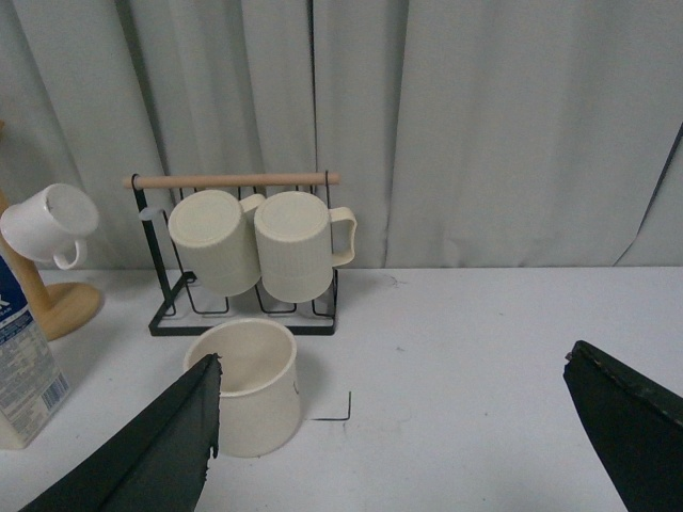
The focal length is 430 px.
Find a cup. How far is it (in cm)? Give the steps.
Location: (53, 223)
Opposite edges: (35, 261), (62, 183)
Apparent size = sqrt((62 - 35)**2 + (261 - 183)**2) = 83 px
Actual size ~ 9.2 cm
Depth = focal length * actual size / apparent size = 430 * 9.2 / 83 = 47.7 cm
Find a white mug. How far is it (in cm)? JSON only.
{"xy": [292, 221], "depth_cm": 41.8}
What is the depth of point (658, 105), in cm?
47.0
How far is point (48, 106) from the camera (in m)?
0.498
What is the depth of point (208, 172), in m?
0.529
